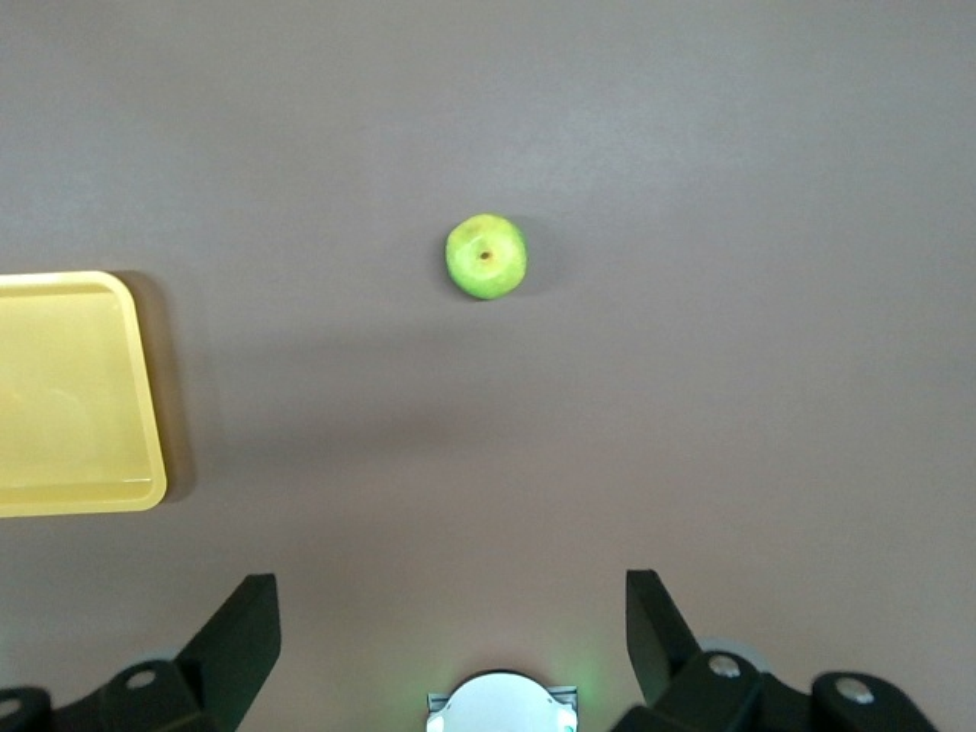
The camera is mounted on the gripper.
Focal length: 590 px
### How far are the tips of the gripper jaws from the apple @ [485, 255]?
16in

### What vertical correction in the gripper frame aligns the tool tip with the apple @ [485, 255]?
up: 5in

